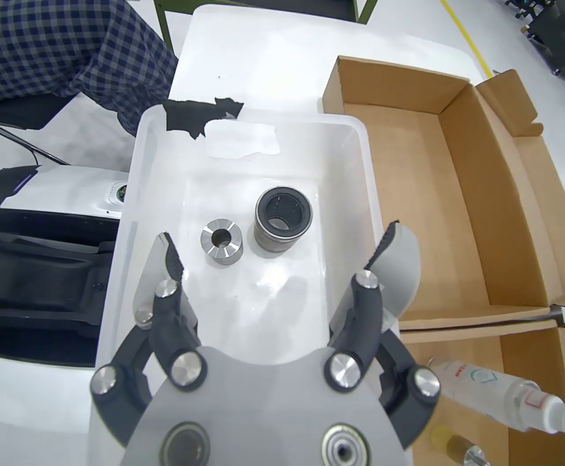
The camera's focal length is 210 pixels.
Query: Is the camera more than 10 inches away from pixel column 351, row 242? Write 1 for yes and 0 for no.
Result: 0
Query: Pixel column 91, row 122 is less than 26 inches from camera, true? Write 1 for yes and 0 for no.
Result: 0
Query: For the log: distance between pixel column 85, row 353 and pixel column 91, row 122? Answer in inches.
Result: 37.1 inches.
